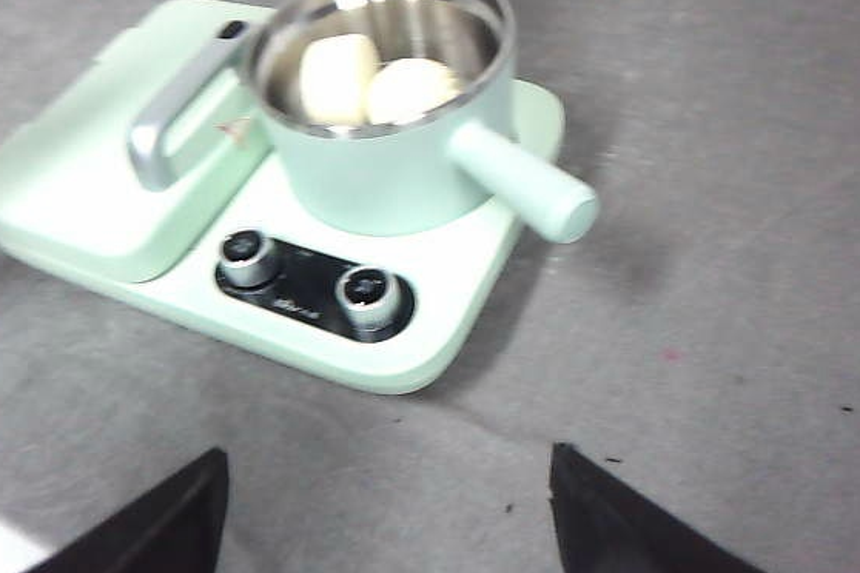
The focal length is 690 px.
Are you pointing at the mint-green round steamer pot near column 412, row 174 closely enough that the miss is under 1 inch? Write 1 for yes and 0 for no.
1

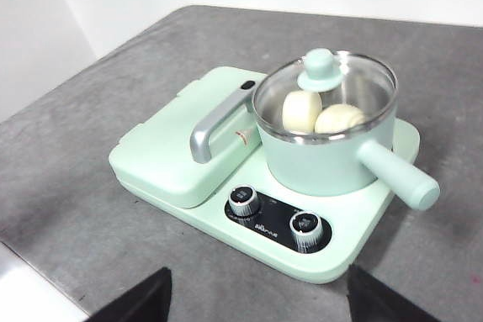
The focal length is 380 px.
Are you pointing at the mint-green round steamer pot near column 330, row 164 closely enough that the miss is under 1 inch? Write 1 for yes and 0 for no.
0

